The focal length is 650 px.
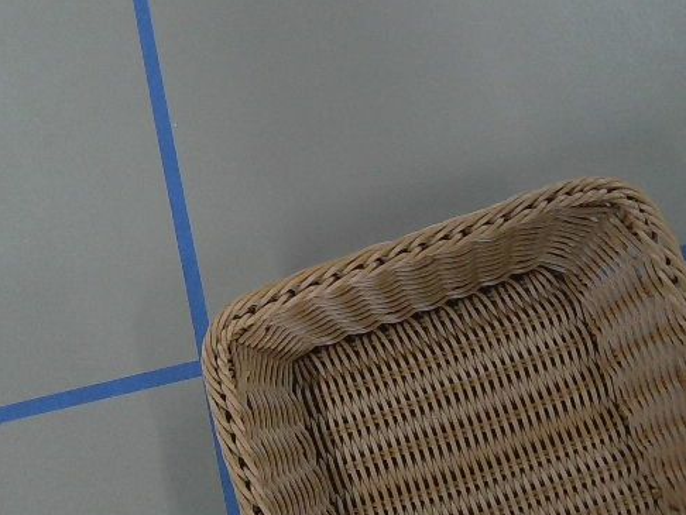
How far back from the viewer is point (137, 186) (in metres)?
0.420

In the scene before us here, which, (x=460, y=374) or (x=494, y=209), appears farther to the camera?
(x=460, y=374)

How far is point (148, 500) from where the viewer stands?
14.91 inches

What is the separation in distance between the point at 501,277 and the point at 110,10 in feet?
1.033

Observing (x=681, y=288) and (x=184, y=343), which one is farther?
(x=184, y=343)

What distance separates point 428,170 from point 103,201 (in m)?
0.207

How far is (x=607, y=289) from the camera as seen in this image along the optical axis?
360mm

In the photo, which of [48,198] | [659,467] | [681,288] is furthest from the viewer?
[48,198]

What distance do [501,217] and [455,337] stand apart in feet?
0.268

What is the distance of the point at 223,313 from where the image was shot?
1.092 feet

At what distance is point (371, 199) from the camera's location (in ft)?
1.341

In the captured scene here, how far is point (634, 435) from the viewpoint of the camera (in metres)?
0.360

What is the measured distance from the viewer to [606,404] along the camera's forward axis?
0.366m

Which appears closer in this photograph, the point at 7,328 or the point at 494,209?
the point at 494,209

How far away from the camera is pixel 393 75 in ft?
1.397

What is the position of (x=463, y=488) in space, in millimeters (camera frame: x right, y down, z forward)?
(67, 128, 361)

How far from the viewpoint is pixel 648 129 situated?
16.09 inches

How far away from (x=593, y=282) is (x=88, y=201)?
31.2cm

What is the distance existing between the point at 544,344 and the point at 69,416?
284mm

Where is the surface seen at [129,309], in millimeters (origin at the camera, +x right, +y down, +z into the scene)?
(-132, 32, 403)

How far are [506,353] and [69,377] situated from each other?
0.857 feet

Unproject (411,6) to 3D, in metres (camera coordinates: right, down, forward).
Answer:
(0.045, -0.166, 0.435)

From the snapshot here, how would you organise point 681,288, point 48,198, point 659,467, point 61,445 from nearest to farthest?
point 681,288 < point 659,467 < point 61,445 < point 48,198
